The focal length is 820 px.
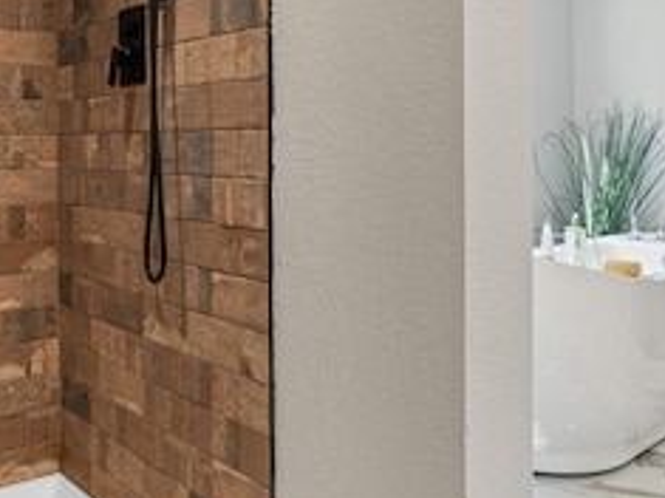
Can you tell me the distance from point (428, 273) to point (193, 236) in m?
0.74

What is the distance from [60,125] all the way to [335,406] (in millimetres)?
1434

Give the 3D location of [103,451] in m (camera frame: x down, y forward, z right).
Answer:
(0.56, 2.43, -0.66)

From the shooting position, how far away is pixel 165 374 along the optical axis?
6.96 ft

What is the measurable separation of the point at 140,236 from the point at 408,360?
0.99 m

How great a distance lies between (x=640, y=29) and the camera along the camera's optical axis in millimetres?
4291

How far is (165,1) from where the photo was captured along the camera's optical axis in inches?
77.8

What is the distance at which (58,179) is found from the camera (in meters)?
2.58

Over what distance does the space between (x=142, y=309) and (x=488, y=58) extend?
1226 mm

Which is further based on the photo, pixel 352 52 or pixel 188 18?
pixel 188 18

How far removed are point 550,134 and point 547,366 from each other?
192cm

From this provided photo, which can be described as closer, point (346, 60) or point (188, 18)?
point (346, 60)

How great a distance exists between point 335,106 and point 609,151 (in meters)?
3.03

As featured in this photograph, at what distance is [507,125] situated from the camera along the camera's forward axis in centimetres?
141

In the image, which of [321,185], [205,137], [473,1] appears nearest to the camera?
[473,1]

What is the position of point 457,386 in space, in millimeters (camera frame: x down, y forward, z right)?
(219, 1409, 204)

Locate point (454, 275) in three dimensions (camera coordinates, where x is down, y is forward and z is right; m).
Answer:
(0.04, 1.39, 0.20)

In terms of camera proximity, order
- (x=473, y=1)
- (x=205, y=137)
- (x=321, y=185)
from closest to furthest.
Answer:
(x=473, y=1), (x=321, y=185), (x=205, y=137)

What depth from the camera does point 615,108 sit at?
4.46 meters

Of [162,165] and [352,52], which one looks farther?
[162,165]

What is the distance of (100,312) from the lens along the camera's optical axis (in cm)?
240

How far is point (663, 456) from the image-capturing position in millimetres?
3184

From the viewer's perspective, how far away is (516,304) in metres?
1.46
